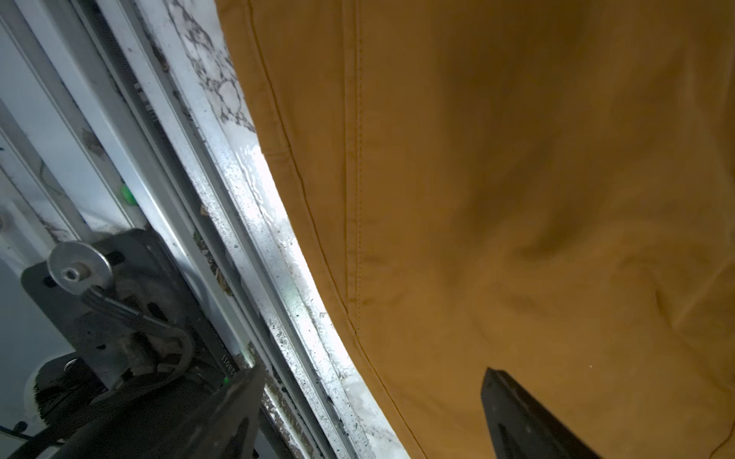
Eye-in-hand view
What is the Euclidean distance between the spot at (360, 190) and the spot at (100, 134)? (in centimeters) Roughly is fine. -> Approximately 13 centimeters.
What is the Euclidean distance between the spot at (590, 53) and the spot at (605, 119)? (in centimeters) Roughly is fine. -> Approximately 3 centimeters.
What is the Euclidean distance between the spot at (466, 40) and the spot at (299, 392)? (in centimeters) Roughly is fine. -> Approximately 24 centimeters.
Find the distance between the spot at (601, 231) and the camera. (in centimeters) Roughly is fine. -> Approximately 13 centimeters.
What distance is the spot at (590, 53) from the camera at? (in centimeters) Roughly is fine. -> Approximately 11 centimeters.
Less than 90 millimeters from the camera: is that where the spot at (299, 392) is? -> No.
